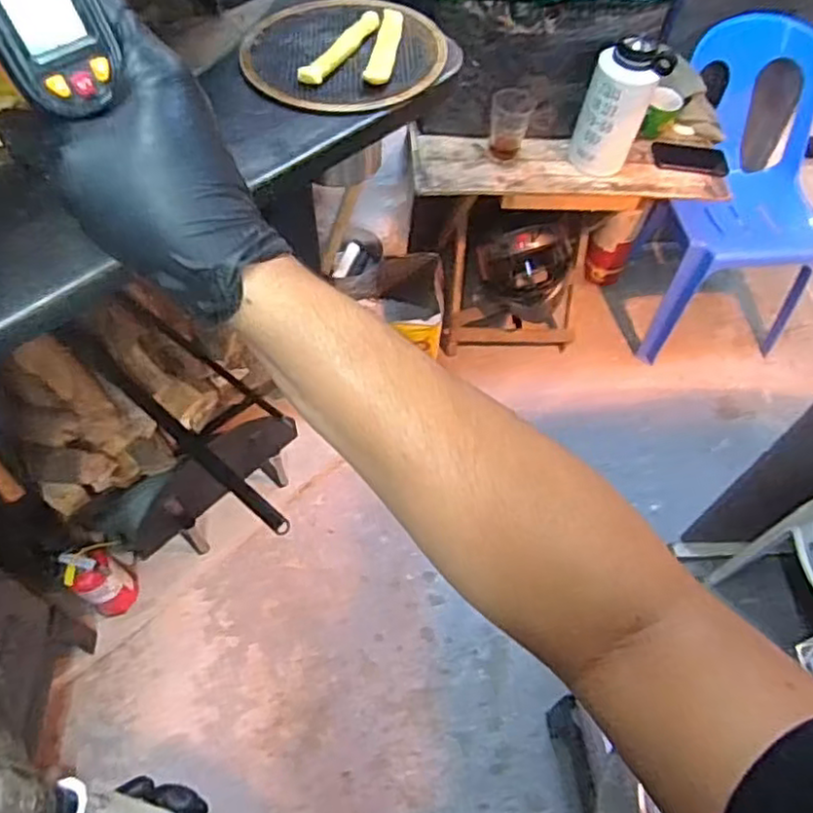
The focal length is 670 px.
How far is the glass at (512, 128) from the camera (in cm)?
143.7
